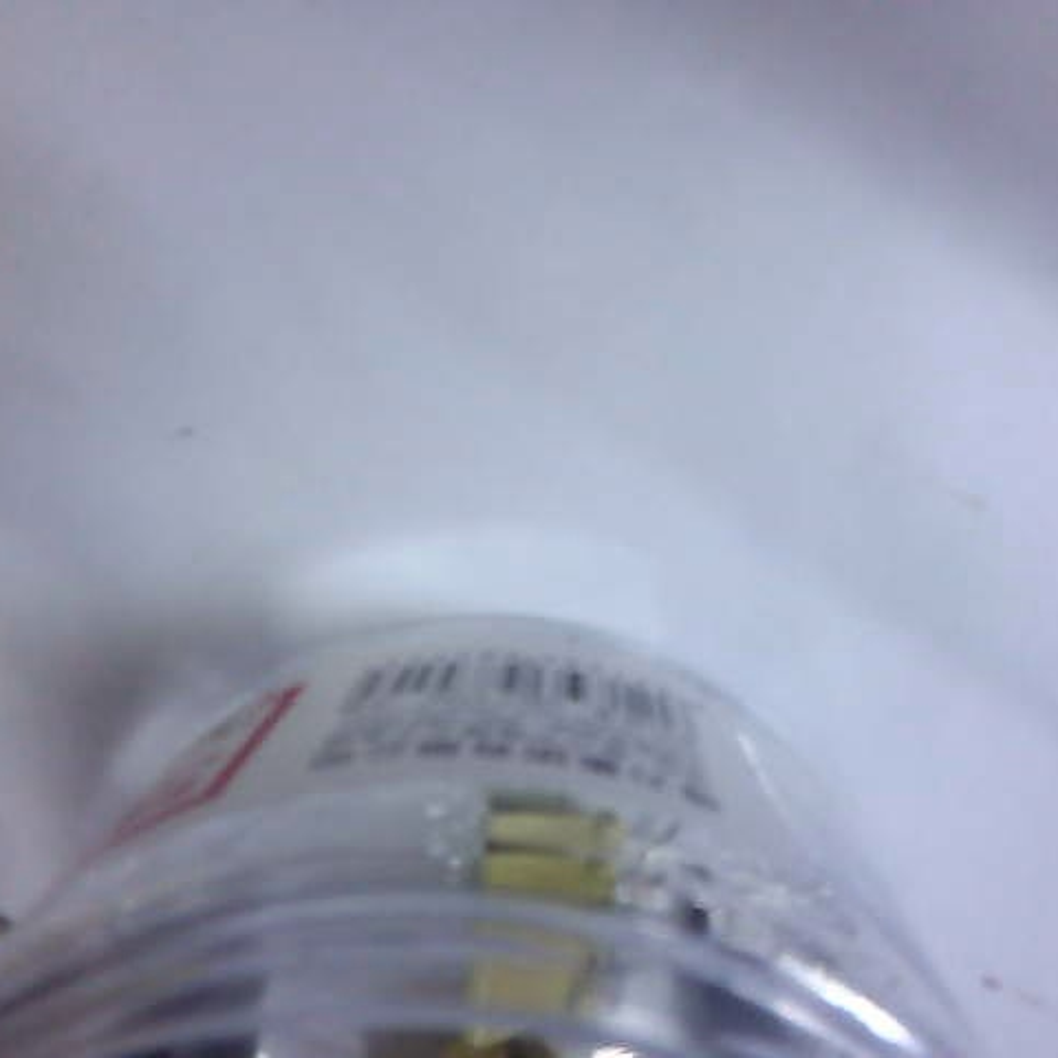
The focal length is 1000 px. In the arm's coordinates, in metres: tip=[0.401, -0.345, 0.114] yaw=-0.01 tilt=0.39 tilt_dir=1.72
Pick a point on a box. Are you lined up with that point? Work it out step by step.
Box: at (499, 882)
Spot straight below the gripper: (501, 814)
Error right in the image ≈ 0.006 m
Error up in the image ≈ 0.014 m (as if seen from straight overhead; perspective puts the point's pixel below the landing spot)
Image right, in the arm's axes = (cos(yaw), sin(yaw)) = (cos(-0.01), sin(-0.01)) = (1.000, -0.010)
Image up, in the arm's axes = (-sin(yaw), cos(yaw)) = (0.010, 1.000)
Move = error right · image right + error up · image up = 0.006 · (1.000, -0.010) + 0.014 · (0.010, 1.000) = (0.006, 0.014) m
New position = tip + move = (0.401, -0.345) + (0.006, 0.014) = (0.407, -0.331) m
Length of the move = √(0.006² + 0.014²) = 0.015 m
Lined up (within 0.02 m)? 0.015 < 0.02, so yes
